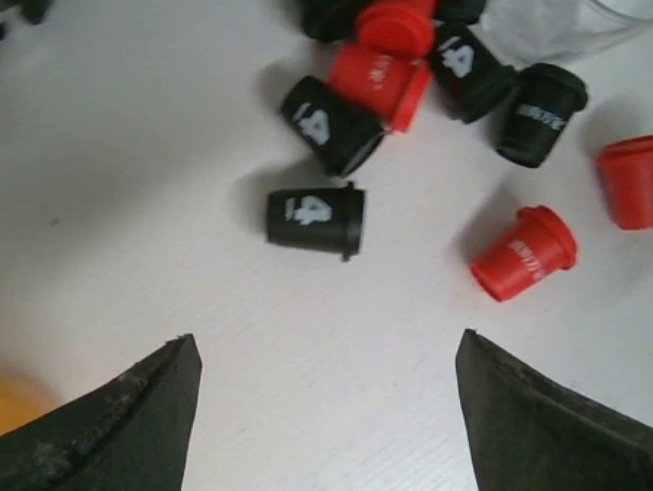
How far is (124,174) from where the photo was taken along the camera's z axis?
0.839 feet

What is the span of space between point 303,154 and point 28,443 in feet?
0.696

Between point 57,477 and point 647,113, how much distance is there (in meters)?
0.343

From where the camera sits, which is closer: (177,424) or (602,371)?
(177,424)

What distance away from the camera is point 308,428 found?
0.265 metres

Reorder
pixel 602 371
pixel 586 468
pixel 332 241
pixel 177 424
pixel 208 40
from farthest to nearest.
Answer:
pixel 602 371
pixel 208 40
pixel 332 241
pixel 177 424
pixel 586 468

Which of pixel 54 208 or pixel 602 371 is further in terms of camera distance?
pixel 602 371

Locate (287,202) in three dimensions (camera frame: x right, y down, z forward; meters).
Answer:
(-0.017, -0.018, 0.246)

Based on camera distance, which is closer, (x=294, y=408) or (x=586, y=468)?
(x=586, y=468)

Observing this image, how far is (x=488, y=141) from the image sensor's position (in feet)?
0.981

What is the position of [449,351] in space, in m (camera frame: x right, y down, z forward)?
(0.060, 0.052, 0.284)

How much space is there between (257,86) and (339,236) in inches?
3.36

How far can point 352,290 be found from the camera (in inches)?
10.85

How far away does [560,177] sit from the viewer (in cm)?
30.7

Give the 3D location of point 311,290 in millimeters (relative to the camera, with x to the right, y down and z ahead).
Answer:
(-7, 21, 271)

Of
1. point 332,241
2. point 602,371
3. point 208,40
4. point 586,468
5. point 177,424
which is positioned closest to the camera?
point 586,468

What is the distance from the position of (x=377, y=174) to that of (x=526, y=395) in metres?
0.189

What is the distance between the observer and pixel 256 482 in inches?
10.13

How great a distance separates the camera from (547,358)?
296 mm

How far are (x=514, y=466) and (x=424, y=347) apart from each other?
0.573 feet

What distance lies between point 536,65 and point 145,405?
25.2cm

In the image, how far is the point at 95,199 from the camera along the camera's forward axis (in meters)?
0.252

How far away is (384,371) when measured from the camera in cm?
27.6
